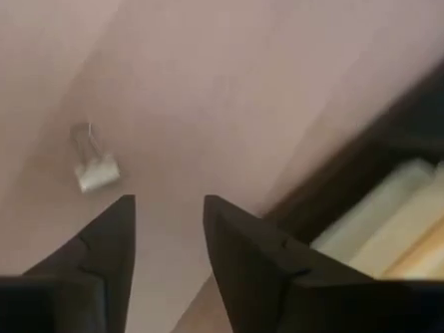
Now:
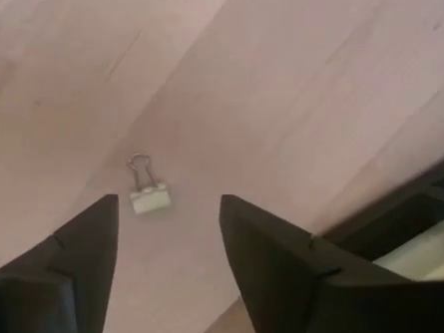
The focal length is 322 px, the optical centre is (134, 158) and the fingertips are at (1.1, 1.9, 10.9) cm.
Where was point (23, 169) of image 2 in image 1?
out of view
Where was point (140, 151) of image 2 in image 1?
[79, 119]
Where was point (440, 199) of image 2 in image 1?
[393, 146]
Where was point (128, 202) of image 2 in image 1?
[73, 177]
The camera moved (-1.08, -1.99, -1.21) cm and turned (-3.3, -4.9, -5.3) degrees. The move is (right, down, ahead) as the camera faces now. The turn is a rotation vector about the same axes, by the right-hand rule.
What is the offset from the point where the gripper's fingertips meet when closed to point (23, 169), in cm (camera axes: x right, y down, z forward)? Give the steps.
Same point in image 1: out of view, so can't triangulate
Depth ≈ 13.0 cm
Right of the camera = (x − centre x) × depth / focal length = (23 − 134) × 13.0 / 322 = -4.5 cm
Down from the camera = (y − centre y) × depth / focal length = (169 − 158) × 13.0 / 322 = 0.4 cm
Offset = (right, down, depth) − fingertips = (-4.5, 0.4, 13.0) − (1.1, 1.9, 10.9) = (-5.6, -1.5, 2.1) cm
Is that point where the fingertips would close? no
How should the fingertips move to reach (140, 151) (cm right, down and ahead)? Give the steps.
Same point in image 1: (79, 119)
Lens distortion: small
Without the rotation = (79, 119) rotated by (3.3, 4.9, 5.3) degrees = (111, 97)
Disparity in y = 97 − 151 = -54 px
Pixels from centre = 97 − 158 = -61 px
Depth = (focal length × move down − pixels from centre × move ahead) / disparity = (322 × (-1.99) − (-61) × (-1.21)) / (-54) = (-640.78 − 73.81) / (-54) = -714.59 / (-54) = 13.2 cm
Right of the camera = (x − centre x) × depth / focal length = (140 − 134) × 13.2 / 322 = 0.2 cm
Down from the camera = (y − centre y) × depth / focal length = (151 − 158) × 13.2 / 322 = -0.3 cm
Offset = (right, down, depth) − fingertips = (0.2, -0.3, 13.2) − (1.1, 1.9, 10.9) = (-0.9, -2.2, 2.3) cm
Is that point where the fingertips would close? no
